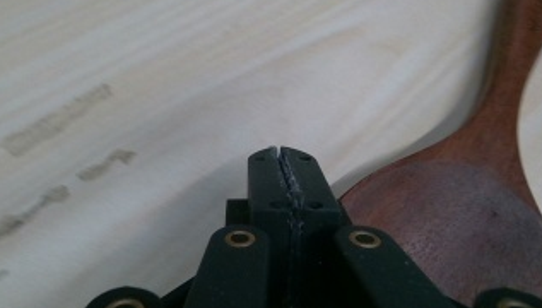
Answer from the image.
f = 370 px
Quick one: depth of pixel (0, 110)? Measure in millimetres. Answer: 122 mm
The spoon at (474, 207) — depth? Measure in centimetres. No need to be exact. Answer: 11 cm
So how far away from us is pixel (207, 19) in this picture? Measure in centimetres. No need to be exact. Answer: 15 cm
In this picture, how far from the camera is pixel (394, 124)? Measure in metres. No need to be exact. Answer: 0.14 m
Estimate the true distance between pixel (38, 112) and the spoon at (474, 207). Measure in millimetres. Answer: 142 mm
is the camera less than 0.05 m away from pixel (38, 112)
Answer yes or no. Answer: no
